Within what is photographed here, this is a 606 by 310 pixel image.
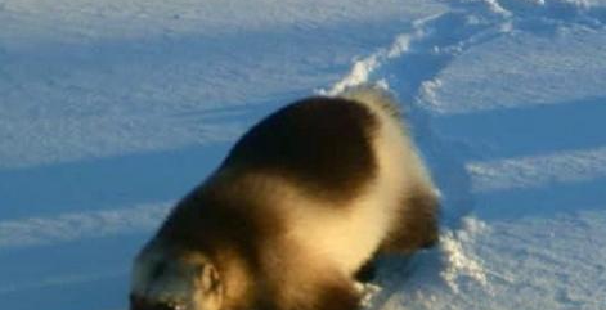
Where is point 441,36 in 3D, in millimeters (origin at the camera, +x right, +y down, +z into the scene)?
(692, -588, 5536)

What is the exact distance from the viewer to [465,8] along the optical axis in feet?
19.3

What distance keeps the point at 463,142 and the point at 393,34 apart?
119cm

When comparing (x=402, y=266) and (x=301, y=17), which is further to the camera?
(x=301, y=17)

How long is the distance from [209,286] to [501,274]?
98 cm

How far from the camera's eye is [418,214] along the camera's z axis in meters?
3.79

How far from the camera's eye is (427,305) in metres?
3.46

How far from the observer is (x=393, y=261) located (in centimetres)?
382

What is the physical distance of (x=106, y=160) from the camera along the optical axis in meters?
4.46

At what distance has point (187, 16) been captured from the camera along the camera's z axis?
19.6ft

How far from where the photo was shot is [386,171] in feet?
12.3

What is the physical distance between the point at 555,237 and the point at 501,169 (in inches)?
22.5

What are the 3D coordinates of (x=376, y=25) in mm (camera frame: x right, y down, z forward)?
(373, -659, 5664)

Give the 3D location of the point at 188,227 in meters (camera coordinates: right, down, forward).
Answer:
(-0.33, 0.21, 3.29)

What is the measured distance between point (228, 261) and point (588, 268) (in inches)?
45.6

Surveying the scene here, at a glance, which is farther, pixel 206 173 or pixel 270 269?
pixel 206 173

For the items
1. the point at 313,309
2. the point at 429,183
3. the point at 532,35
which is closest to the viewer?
the point at 313,309

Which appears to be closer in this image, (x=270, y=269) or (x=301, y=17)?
(x=270, y=269)

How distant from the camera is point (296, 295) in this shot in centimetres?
326

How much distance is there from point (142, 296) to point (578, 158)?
1.91 m

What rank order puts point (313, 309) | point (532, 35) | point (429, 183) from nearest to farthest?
1. point (313, 309)
2. point (429, 183)
3. point (532, 35)

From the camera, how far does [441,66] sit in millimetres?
5231

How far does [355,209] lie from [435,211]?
410mm
